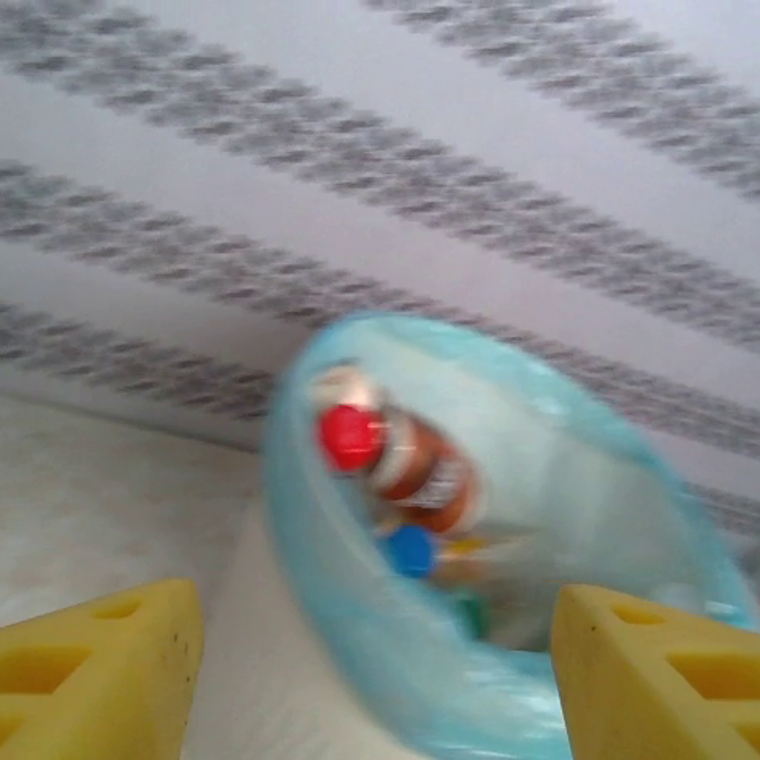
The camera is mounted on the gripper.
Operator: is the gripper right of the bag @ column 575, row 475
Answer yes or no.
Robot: No
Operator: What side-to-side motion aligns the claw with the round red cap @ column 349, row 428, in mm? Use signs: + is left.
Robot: +13
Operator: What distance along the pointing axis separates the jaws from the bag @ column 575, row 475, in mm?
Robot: 303
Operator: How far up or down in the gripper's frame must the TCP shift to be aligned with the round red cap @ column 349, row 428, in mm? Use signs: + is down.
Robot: +77
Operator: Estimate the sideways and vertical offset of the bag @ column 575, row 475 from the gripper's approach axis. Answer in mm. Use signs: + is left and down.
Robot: (-142, +182)
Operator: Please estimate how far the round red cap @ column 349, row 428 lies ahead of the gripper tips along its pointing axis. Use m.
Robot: 0.190
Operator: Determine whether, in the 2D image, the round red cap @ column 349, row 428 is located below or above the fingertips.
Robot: Above
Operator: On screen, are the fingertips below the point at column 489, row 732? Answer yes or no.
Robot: No
